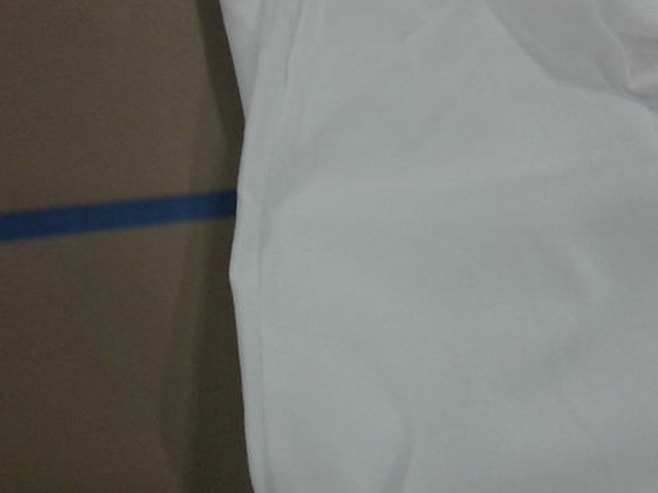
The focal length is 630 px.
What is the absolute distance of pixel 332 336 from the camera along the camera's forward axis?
7.89 inches

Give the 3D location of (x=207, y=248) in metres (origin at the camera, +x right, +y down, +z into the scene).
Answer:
(-0.041, 0.001, 0.213)

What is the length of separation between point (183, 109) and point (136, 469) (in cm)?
12.8

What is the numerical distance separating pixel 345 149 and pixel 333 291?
0.056m

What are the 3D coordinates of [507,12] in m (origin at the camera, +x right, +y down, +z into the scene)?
(0.076, -0.100, 0.278)

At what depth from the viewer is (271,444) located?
0.563ft

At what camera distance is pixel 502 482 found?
196 millimetres

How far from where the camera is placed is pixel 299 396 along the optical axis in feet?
0.606

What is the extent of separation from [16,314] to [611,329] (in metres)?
0.199

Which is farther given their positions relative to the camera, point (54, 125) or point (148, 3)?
point (148, 3)

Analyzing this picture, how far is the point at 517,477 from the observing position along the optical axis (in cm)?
19.8

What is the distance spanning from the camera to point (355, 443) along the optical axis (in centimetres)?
18.3

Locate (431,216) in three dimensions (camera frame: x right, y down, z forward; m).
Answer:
(0.036, -0.011, 0.227)

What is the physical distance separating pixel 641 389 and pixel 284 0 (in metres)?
0.197

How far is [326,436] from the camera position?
180 mm

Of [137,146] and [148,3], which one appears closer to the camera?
[137,146]

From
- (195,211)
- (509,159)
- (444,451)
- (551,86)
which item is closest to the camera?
(444,451)

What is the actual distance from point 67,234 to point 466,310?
0.450 ft

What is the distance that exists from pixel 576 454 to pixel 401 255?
0.277ft

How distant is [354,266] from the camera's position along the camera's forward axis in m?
0.214

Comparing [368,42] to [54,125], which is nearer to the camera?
[54,125]

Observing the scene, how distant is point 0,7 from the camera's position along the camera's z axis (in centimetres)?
23.4

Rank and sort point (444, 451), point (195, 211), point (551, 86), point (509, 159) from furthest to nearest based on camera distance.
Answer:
point (551, 86) → point (509, 159) → point (195, 211) → point (444, 451)
